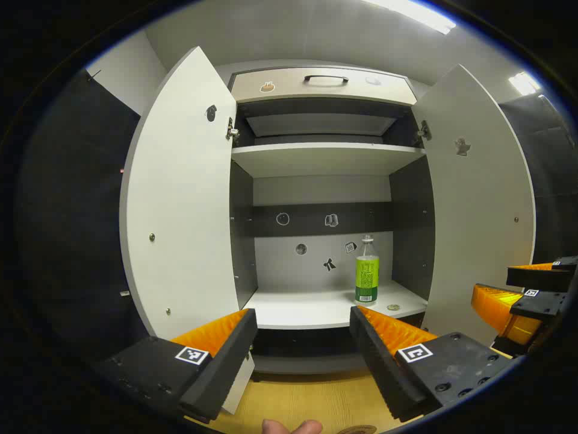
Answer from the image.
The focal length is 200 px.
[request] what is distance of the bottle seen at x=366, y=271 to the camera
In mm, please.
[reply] about 439 millimetres
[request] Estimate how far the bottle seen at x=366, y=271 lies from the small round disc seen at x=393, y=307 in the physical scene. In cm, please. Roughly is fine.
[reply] about 14 centimetres
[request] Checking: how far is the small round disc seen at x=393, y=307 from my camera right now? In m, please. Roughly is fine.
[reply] about 0.39 metres
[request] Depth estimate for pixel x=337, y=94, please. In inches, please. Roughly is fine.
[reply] about 15 inches
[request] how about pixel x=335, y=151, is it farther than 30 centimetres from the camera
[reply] yes
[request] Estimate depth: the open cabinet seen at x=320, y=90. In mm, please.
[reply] about 385 millimetres
